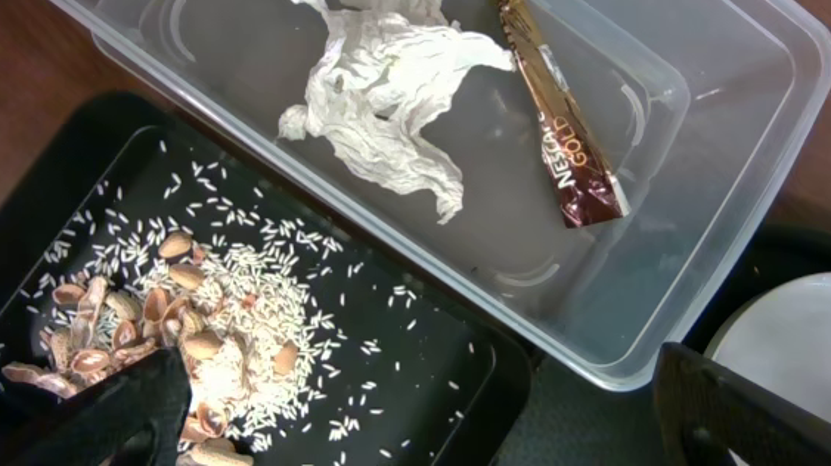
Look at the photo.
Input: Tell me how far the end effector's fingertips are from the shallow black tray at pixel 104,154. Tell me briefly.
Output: About 0.253 meters from the shallow black tray at pixel 104,154.
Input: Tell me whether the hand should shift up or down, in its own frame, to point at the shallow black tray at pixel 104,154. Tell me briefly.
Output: Shift down.
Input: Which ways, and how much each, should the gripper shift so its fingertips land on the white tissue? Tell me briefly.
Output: 0.013 meters to the left, 0.030 meters up and 0.179 meters forward.
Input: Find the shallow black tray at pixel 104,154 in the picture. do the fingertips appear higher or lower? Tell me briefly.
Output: The fingertips are lower in the picture.
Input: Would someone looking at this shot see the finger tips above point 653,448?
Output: Yes.
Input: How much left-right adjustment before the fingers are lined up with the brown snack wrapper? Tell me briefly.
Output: It's 0.095 meters to the right.
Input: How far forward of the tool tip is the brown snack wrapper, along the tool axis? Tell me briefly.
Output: It's 0.173 meters.
